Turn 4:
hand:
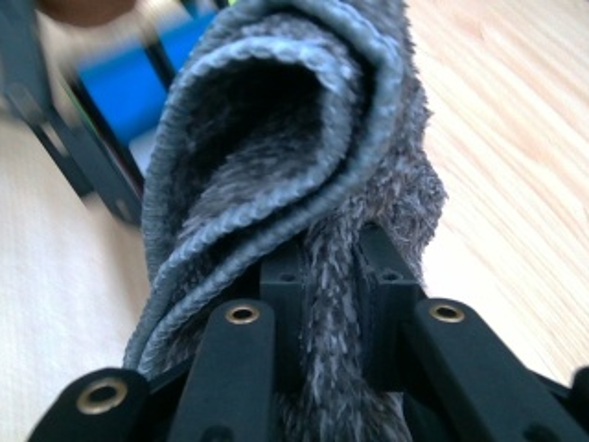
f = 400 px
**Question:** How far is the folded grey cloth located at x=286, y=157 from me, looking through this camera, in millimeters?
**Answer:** About 79 mm

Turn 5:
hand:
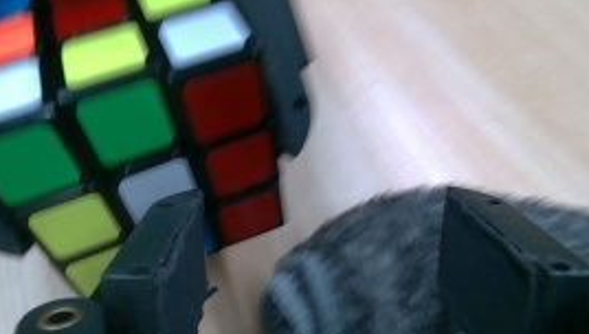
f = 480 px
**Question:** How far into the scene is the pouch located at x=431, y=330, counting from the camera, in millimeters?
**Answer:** About 128 mm

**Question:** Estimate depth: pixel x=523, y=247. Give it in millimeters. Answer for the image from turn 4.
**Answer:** About 232 mm

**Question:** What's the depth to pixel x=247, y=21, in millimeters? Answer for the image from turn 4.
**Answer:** About 76 mm

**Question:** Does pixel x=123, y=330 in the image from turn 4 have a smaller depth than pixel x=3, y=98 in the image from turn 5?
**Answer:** No

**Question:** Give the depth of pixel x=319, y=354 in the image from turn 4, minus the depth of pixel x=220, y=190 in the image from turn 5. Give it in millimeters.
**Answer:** -27 mm

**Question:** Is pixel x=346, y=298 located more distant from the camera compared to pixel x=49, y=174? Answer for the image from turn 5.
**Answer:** Yes

